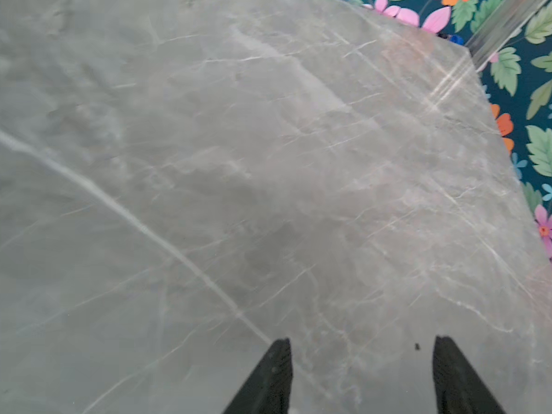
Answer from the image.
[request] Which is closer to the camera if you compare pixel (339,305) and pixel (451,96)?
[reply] Going with pixel (339,305).
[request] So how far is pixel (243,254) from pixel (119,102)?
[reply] It's about 13.0 cm.
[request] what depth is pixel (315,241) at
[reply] Roughly 23.3 cm.
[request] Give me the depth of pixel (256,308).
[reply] Pixel (256,308) sits about 20.9 cm away.
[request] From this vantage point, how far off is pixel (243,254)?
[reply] It's roughly 22.0 cm from the lens.
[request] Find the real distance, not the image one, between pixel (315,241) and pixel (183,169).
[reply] I'd say 10.2 cm.
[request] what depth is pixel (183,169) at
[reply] Maybe 23.4 cm.
